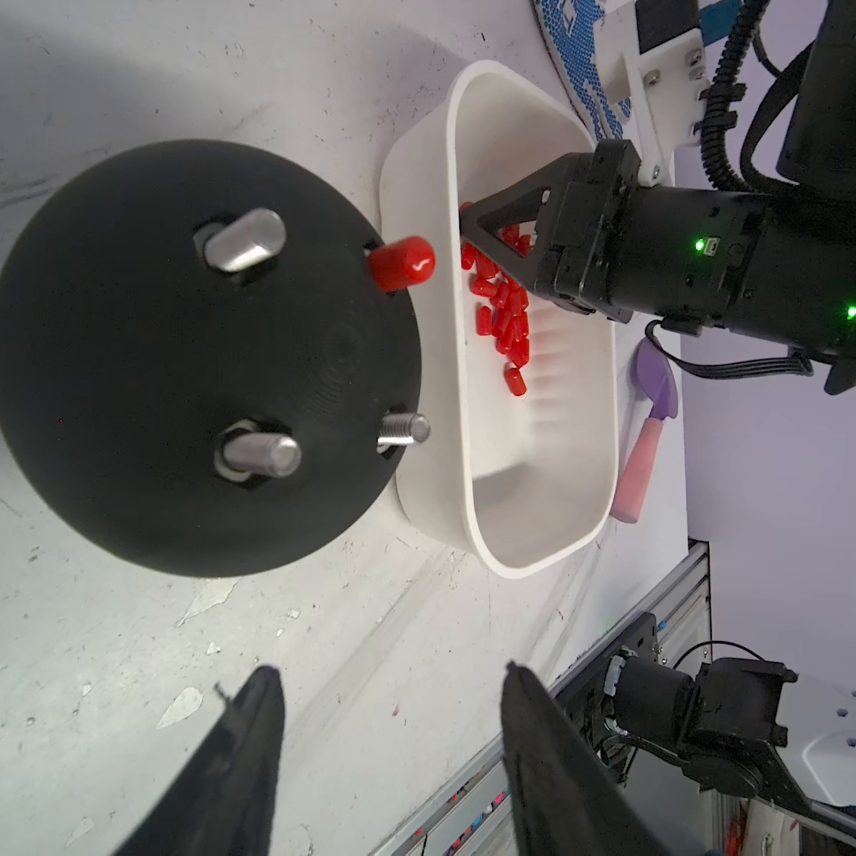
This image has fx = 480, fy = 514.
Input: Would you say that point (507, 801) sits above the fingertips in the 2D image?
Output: Nope.
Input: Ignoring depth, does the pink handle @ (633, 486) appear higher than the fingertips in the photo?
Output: Yep.
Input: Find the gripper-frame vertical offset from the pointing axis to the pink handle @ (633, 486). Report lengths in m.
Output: The TCP, moving up or down in the tool frame to center on the pink handle @ (633, 486), needs to go 0.17 m down.
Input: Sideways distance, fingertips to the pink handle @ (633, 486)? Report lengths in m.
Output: Roughly 0.22 m right for the pink handle @ (633, 486).
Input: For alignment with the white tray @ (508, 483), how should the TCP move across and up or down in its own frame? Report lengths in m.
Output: The in-plane displacement from the gripper axis to the white tray @ (508, 483) amounts to 0.08 m right and 0.11 m down.
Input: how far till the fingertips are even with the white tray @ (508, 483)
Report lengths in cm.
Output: 23 cm along the approach axis.
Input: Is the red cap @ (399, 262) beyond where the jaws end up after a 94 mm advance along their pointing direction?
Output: nope
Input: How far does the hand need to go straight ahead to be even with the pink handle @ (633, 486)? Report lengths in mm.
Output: Roughly 326 mm.
